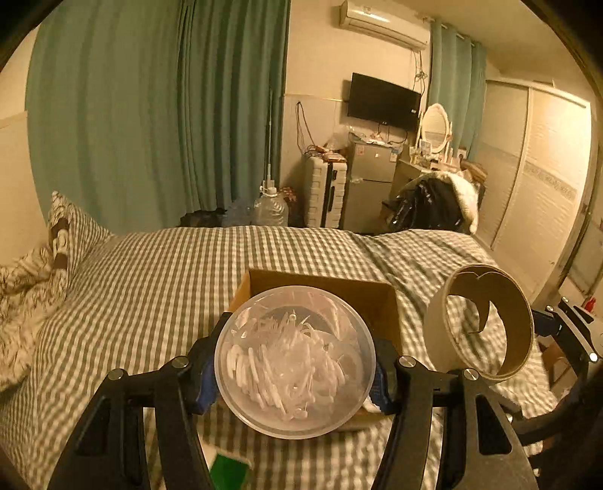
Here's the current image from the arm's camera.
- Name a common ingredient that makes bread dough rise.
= Yeast
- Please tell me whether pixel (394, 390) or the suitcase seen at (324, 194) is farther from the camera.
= suitcase seen at (324, 194)
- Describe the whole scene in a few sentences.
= Two black gripper arms hold a round, translucent tub of clear and whitish pieces above a bed with a checked cover, where an open cardboard box sits. Behind the bed are long green curtains, a pale suitcase, a small fridge and a wall-mounted screen below an air conditioner. A chair piled with clothing stands near a dressing table and sliding wardrobe doors on the right.
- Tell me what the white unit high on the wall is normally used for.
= It is normally used to cool or heat the air in a room.
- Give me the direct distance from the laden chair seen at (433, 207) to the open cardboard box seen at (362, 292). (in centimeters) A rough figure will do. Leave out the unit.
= 109
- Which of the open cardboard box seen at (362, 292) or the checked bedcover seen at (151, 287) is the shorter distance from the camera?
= open cardboard box
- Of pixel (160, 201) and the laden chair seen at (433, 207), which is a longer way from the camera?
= pixel (160, 201)
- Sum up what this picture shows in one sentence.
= A robotic gripper holds a see-through round container over a bed in a lived-in bedroom.
